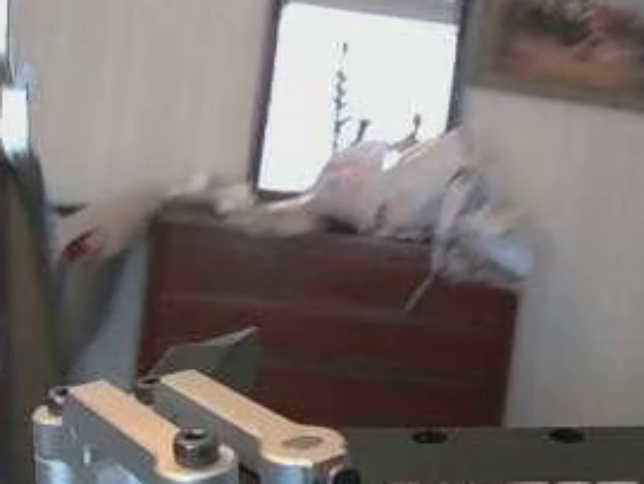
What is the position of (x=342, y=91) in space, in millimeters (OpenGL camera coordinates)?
(81, 529, -3298)

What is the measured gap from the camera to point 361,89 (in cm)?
329.3

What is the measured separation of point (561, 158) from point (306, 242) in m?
1.04

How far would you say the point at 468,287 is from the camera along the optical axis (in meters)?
2.92

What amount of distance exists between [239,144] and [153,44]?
460mm

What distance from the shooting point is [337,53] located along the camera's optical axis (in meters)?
3.28

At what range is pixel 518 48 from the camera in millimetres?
3277

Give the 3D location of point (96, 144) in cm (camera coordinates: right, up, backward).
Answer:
(-77.4, 34.8, -339.3)

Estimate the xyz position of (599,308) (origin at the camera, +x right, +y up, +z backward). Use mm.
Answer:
(1024, -245, -3408)

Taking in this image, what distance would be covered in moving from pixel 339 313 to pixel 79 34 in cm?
135.8

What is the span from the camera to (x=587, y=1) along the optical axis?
3.24 m

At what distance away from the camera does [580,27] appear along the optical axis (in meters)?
3.26

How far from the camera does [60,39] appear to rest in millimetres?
3345

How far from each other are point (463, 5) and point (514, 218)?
79.4 centimetres

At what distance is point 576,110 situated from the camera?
330.6cm

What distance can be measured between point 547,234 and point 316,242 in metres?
0.95

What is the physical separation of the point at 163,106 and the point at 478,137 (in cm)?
111.8

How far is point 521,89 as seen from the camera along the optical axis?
10.830 ft
